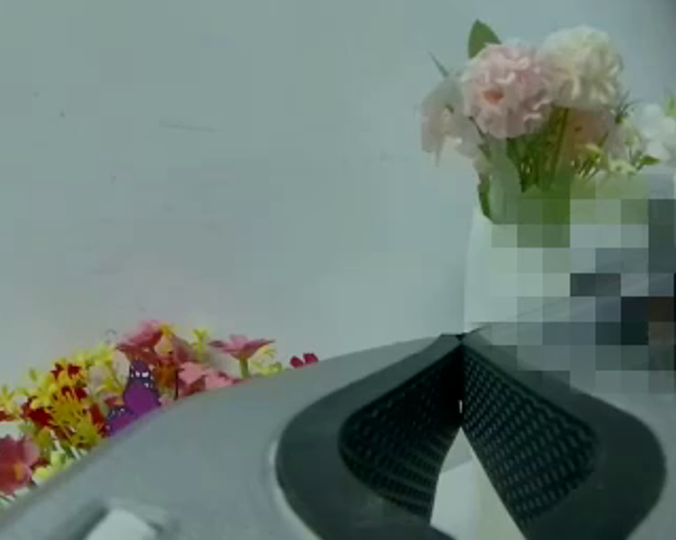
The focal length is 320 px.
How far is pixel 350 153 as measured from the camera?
22.7cm

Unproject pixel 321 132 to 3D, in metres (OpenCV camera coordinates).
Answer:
(-0.016, -0.093, 0.217)

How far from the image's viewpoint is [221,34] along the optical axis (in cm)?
18.4

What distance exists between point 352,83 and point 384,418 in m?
0.219

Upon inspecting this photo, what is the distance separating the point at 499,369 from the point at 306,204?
0.172 metres

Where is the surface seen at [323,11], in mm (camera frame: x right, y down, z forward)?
(-26, -185, 198)

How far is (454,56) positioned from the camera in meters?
0.237

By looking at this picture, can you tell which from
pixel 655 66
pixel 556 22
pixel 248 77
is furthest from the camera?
pixel 655 66

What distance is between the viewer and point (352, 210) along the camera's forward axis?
9.21 inches

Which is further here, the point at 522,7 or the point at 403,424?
the point at 522,7

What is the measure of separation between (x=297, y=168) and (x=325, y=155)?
0.84 inches

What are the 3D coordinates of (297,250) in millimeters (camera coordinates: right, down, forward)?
(-27, -12, 227)

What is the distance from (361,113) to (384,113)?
0.020m

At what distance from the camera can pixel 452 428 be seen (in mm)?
107

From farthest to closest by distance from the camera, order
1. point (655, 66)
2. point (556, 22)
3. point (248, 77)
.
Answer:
point (655, 66) → point (556, 22) → point (248, 77)

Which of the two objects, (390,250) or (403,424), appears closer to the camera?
(403,424)

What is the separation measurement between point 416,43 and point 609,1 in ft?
1.706

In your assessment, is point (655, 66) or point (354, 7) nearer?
point (354, 7)

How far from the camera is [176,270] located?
206mm

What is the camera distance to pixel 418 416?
0.296 feet

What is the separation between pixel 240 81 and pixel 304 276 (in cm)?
13.4

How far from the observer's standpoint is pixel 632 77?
0.348 meters

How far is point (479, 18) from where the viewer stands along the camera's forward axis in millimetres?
237
